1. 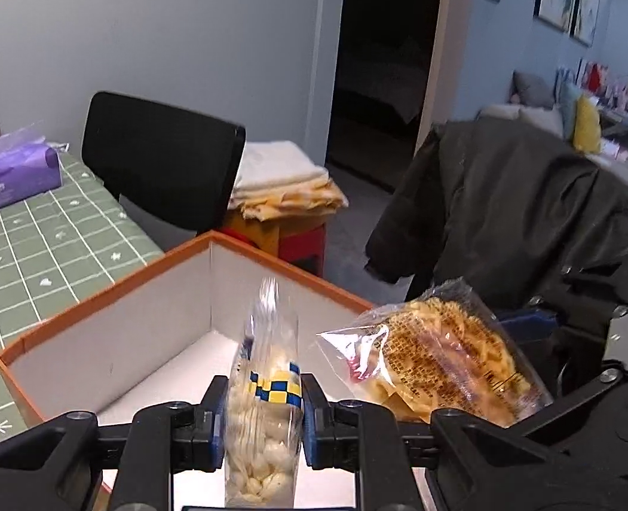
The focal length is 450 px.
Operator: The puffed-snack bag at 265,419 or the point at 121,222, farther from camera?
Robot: The point at 121,222 is deeper.
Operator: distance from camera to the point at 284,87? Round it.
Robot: 51 inches from the camera.
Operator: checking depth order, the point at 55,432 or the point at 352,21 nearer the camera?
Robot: The point at 55,432 is nearer.
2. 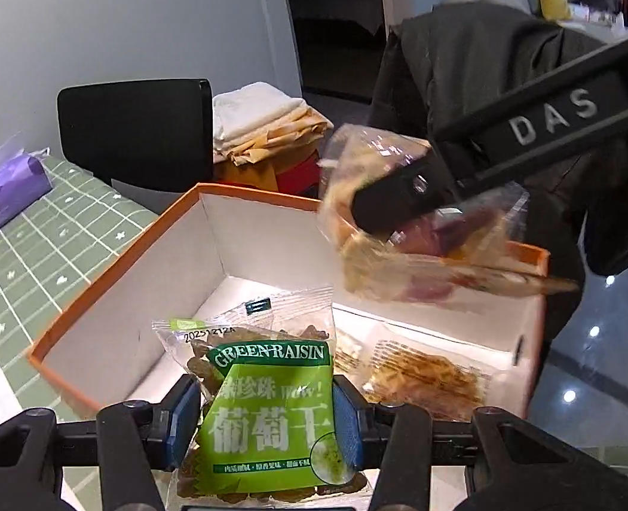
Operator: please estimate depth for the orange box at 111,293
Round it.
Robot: Looks like 12 inches.
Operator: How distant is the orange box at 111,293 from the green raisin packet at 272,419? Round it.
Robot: I get 9 inches.
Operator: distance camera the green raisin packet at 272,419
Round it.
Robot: Its depth is about 5 inches.
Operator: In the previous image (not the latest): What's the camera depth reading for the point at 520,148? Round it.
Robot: Depth: 24 inches.
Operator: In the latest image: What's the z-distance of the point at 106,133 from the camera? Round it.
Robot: 29 inches or so.
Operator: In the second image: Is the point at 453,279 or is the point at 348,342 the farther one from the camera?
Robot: It's the point at 348,342.
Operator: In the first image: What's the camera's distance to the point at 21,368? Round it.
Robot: About 10 inches from the camera.
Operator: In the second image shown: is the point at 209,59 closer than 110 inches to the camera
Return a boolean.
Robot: true
